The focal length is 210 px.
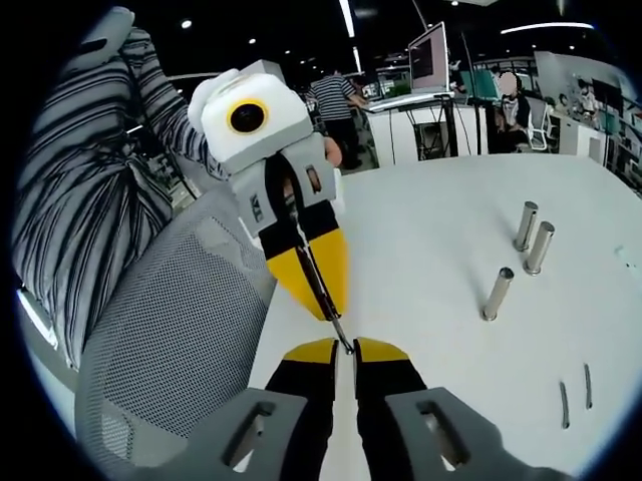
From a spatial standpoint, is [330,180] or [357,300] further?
[357,300]

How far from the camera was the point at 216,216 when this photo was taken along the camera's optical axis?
28.6 centimetres

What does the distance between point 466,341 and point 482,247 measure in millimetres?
137

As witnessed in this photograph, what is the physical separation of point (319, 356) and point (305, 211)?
0.086m

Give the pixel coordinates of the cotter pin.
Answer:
(340, 331)

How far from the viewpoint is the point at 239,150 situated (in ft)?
0.432

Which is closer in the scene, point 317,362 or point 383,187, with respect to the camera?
point 317,362

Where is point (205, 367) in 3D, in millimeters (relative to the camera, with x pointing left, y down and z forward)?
(150, 142, 186)

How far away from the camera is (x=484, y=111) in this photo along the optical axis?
132.2 centimetres

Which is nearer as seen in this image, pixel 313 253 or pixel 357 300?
pixel 313 253

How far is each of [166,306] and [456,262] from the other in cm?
35.6

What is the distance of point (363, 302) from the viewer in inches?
9.08

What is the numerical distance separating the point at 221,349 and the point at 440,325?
0.249 meters

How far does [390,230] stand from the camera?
0.315 m

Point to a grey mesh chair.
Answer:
[172,332]

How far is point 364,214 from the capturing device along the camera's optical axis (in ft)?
1.213

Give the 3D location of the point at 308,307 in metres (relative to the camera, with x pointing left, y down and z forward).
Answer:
(0.014, 0.034, 0.116)

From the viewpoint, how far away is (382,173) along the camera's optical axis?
1.629 feet

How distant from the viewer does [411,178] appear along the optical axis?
0.435 metres
